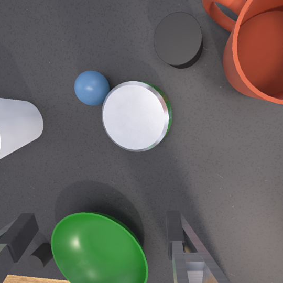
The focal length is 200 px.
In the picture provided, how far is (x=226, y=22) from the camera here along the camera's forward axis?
19.4cm

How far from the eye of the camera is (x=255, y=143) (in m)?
0.238

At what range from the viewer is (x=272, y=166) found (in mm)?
238

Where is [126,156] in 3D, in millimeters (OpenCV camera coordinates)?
(-21, 21, 296)

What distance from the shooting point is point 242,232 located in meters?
0.272

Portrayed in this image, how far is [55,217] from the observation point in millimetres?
371

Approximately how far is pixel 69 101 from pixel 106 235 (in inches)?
8.80

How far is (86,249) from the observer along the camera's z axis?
0.362 meters

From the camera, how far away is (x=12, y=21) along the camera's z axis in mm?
295

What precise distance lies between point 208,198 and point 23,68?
32.8 centimetres

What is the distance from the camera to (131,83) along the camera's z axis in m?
0.232

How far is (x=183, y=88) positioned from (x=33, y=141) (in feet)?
0.830

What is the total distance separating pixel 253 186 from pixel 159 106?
159 mm

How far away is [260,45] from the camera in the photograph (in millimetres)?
208

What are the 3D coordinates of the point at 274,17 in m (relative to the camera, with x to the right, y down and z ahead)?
(0.136, -0.126, 0.199)

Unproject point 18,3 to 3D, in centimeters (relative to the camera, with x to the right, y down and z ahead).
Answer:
(-16.7, -18.8, 28.5)

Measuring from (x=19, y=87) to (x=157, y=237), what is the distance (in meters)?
0.315
